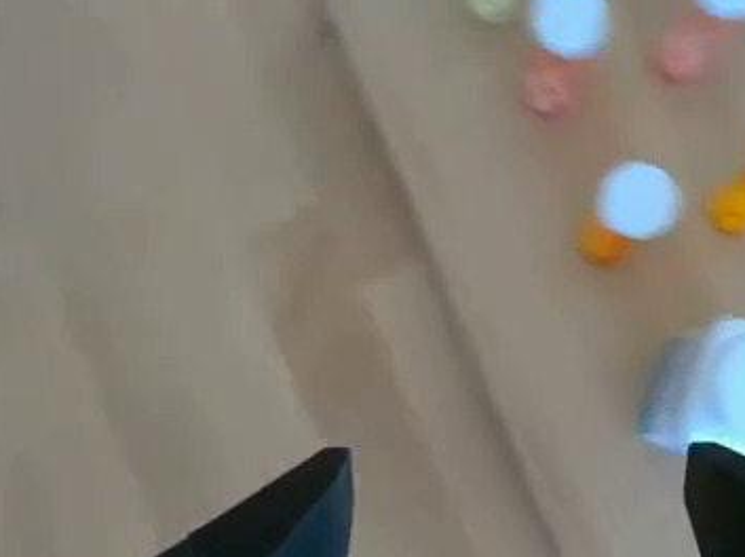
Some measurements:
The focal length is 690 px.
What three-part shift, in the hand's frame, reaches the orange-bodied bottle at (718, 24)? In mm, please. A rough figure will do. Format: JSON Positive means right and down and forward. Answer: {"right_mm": 93, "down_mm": -86, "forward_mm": 206}
